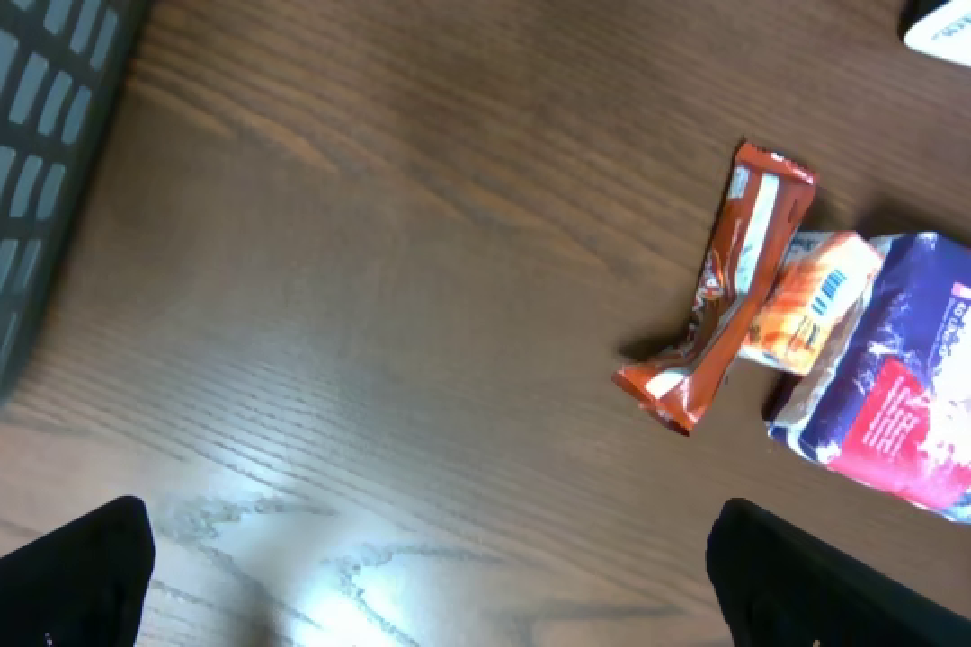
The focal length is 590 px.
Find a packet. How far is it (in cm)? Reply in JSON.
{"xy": [669, 383], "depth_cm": 31.6}
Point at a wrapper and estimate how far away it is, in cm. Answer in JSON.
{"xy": [889, 414], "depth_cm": 29.7}
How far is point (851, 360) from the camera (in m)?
0.30
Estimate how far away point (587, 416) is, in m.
0.35
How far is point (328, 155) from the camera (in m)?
0.33
